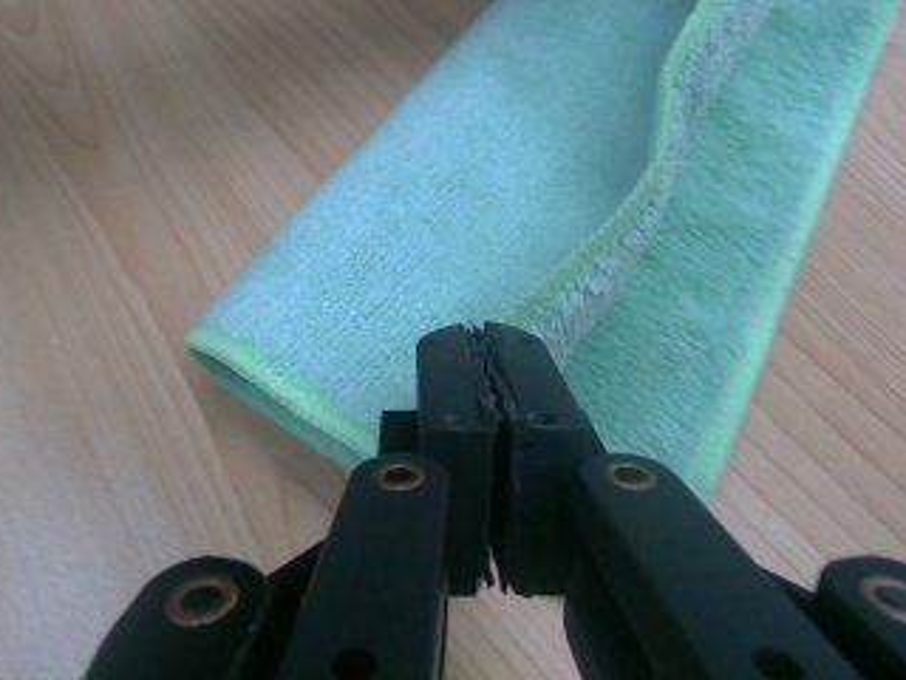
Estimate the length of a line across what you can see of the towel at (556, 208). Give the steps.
Physical span ≈ 13.9 cm
Endpoints: (369, 138), (785, 295)
Apparent span = sqrt((785 - 369)^2 + (295 - 138)^2) = 445 px
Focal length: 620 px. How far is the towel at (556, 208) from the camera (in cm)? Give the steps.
Depth = focal length * physical span / apparent span = 620 * 13.9 / 445 = 19.4 cm
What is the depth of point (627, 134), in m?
0.206
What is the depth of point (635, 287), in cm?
17.9
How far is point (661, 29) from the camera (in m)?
0.225
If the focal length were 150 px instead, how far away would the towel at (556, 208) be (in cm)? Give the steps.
Depth = focal length * physical span / apparent span = 150 * 13.9 / 445 = 4.7 cm
